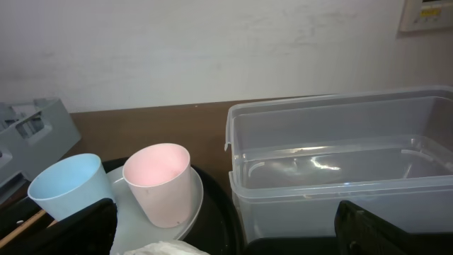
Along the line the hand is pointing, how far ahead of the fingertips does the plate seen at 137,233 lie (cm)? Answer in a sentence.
The fingertips would come level with the plate seen at 137,233 after a forward move of 13.3 cm.
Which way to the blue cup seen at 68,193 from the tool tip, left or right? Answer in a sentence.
For alignment with the blue cup seen at 68,193, the direction of travel is left.
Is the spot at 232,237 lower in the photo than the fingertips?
Yes.
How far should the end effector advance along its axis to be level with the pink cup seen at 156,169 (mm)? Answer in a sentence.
The remaining forward travel before the fingers are even with the pink cup seen at 156,169 is 174 mm.
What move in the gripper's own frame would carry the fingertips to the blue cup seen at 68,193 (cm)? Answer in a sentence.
In the end effector's own frame, reaching the blue cup seen at 68,193 takes a move of 16.3 cm to the left, 9.0 cm down and 11.3 cm forward.
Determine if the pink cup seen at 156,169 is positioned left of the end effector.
Yes
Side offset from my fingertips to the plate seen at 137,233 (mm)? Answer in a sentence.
The lateral move that lines the hand up with the plate seen at 137,233 is 110 mm to the left.
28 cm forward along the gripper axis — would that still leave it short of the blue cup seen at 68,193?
No
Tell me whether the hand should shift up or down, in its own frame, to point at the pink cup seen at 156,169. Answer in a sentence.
In the gripper frame, the vertical direction toward the pink cup seen at 156,169 is down.
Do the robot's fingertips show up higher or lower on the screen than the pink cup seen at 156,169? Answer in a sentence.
The robot's fingertips are lower in the shot.
